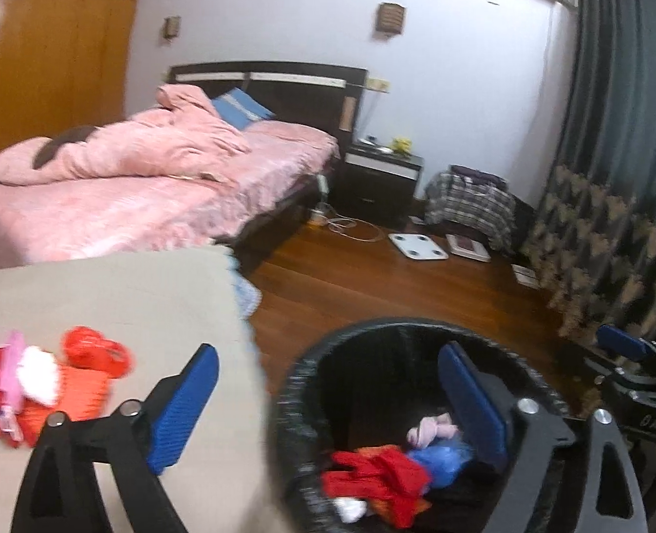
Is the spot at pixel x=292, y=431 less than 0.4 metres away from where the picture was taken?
Yes

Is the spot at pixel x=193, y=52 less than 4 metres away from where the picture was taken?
Yes

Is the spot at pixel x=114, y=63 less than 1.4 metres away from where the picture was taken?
No

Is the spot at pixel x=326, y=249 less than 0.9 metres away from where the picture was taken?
No

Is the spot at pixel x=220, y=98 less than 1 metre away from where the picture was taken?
No

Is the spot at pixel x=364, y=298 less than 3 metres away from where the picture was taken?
Yes

